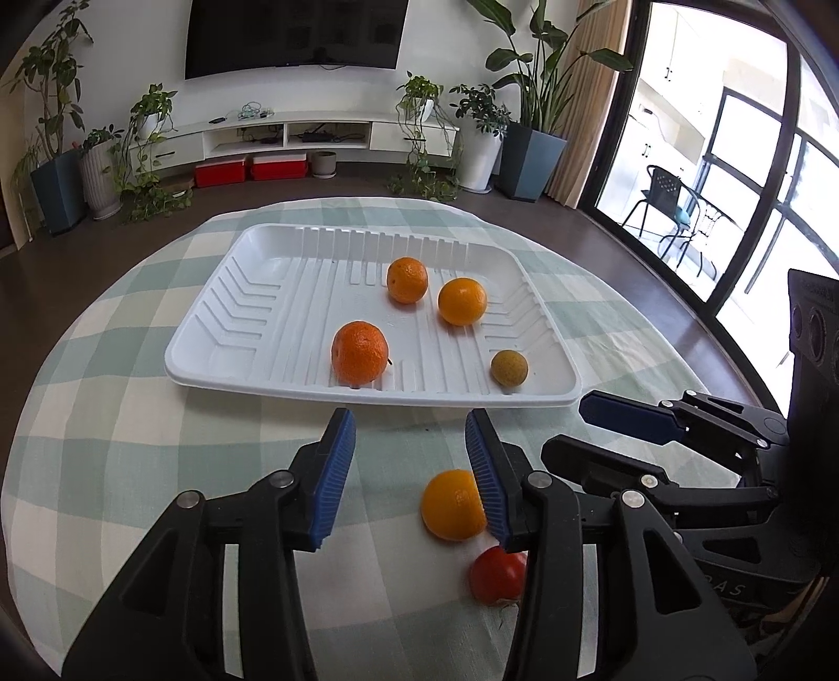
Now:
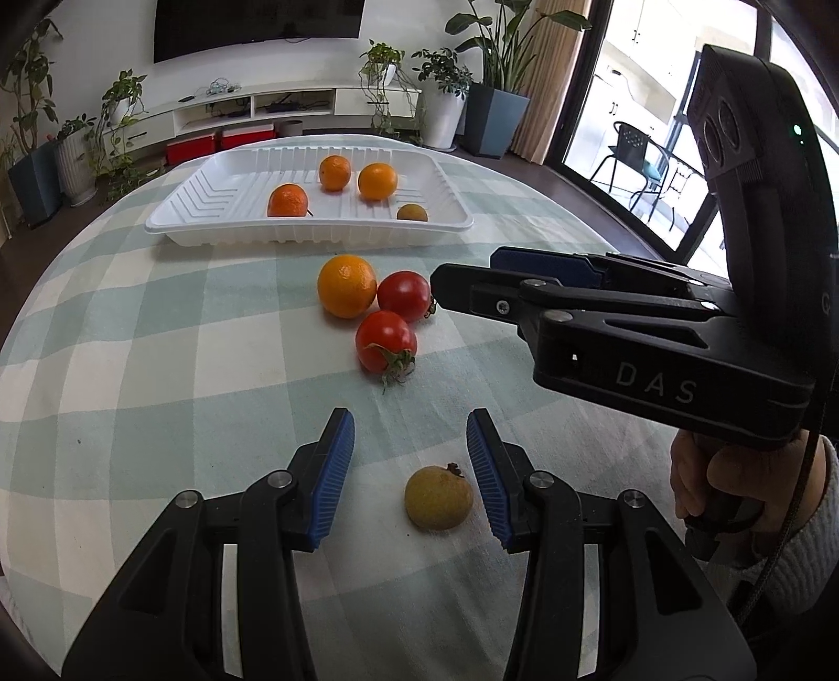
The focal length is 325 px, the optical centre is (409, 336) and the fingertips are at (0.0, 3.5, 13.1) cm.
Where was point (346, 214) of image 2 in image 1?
[428, 351]
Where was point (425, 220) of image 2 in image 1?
[530, 385]
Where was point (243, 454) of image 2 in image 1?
out of view
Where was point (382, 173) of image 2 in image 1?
[469, 294]
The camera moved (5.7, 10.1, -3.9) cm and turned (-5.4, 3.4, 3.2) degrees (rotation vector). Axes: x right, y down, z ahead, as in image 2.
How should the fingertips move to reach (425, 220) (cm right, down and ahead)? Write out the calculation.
Match in image 1: (530, 385)
Lens distortion: small
With the camera's turn undone = (530, 385) rotated by (5.4, -3.4, -3.2) degrees = (509, 347)
Disparity in y = 347 − 220 = 127 px
Pixels from centre = 347 − 336 = 11 px
Depth = (focal length × move down − pixels from centre × move ahead) / disparity = (325 × 10.1 − 11 × (-3.9)) / 127 = (3282.5 − (-42.9)) / 127 = 3325.4 / 127 = 26.2 cm
Right of the camera ≈ 1.3 cm
Down from the camera ≈ -9.7 cm
Offset = (right, down, depth) − fingertips = (1.3, -9.7, 26.2) − (0.0, 3.5, 13.1) = (1.3, -13.2, 13.1) cm
Between the fingers? no
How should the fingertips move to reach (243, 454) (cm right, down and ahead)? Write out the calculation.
Match in image 1: out of view, so can't triangulate
Depth ≈ 12.9 cm
Right of the camera ≈ -7.7 cm
Down from the camera ≈ 5.5 cm
Offset = (right, down, depth) − fingertips = (-7.7, 5.5, 12.9) − (0.0, 3.5, 13.1) = (-7.7, 2.0, -0.2) cm
Between the fingers? no
